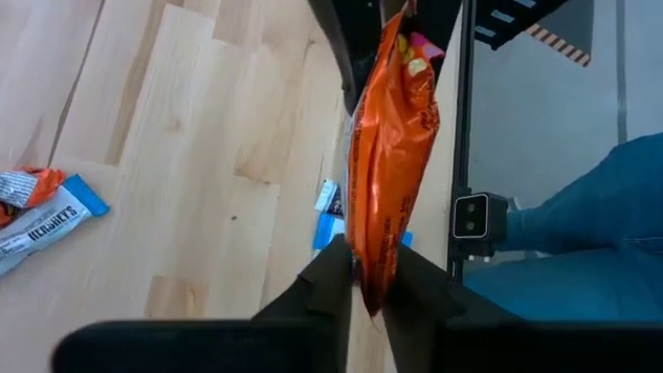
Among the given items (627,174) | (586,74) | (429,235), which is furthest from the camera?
(586,74)

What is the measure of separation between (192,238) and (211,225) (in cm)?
1.8

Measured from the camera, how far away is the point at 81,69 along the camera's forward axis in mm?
272

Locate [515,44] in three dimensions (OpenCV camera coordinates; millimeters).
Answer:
(901, -694, 1645)

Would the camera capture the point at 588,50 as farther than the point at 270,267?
Yes

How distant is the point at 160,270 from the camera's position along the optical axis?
0.266m

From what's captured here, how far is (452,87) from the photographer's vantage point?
1.313ft

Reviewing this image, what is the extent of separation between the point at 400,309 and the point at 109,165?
272 millimetres

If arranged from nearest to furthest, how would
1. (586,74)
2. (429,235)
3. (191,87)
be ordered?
(191,87), (429,235), (586,74)

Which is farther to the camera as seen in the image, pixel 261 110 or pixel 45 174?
pixel 261 110

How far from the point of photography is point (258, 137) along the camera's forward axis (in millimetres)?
311

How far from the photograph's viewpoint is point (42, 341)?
0.235 meters

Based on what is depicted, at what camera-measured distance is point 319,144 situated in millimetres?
331

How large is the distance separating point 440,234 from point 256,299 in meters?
0.199

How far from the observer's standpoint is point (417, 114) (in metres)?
0.079

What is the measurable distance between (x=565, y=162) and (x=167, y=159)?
1844mm

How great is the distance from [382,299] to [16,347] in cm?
28.2

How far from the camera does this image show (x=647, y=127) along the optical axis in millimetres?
1880

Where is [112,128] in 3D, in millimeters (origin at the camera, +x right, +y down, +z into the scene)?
(-176, -47, 272)

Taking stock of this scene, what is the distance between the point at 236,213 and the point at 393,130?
0.240 m

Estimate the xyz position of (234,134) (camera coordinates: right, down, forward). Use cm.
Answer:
(-8.7, -4.6, 30.4)

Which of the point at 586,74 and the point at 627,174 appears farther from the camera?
the point at 586,74

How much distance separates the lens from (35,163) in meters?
0.251
